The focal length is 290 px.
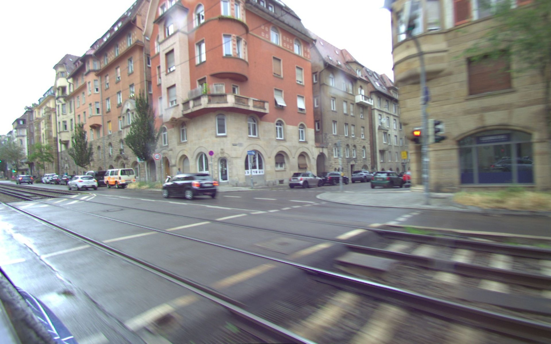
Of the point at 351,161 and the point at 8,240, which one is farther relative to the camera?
the point at 351,161

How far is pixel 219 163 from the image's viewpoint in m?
26.3

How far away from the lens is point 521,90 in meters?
11.8

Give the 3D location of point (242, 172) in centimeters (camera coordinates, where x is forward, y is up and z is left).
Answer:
(2667, -12, 271)

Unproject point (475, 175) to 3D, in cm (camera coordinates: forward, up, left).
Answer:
(1328, -18, -949)

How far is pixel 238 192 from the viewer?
22002 mm

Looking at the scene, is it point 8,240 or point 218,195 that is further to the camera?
point 218,195

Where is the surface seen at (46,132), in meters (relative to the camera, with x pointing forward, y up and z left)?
(64.24, 8.39, 50.42)

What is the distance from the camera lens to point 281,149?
31.1 metres

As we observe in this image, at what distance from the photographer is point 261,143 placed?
94.4ft

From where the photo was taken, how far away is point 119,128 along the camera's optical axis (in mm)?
39890

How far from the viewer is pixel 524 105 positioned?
462 inches

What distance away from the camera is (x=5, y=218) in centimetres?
1114

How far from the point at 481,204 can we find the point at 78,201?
20073mm

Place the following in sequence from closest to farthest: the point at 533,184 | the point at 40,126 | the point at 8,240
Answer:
the point at 8,240
the point at 533,184
the point at 40,126

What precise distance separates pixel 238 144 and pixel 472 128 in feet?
59.7

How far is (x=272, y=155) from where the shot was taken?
30.0 meters

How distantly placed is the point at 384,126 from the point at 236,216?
52.0 metres

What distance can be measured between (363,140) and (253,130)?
2368cm

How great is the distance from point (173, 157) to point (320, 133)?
1954 centimetres

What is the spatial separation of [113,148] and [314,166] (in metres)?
28.5

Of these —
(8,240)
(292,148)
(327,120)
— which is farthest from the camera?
(327,120)

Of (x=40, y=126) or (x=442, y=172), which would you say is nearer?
(x=442, y=172)
